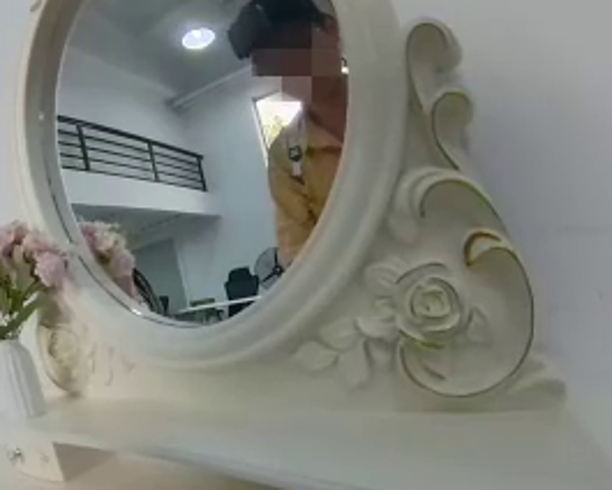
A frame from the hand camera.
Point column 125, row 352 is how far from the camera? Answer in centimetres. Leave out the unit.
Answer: 39.5
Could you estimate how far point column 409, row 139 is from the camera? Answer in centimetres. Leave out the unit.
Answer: 31.6
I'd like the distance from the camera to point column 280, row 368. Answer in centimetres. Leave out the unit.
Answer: 34.8
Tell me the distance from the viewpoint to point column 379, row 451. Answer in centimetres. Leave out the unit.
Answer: 24.7
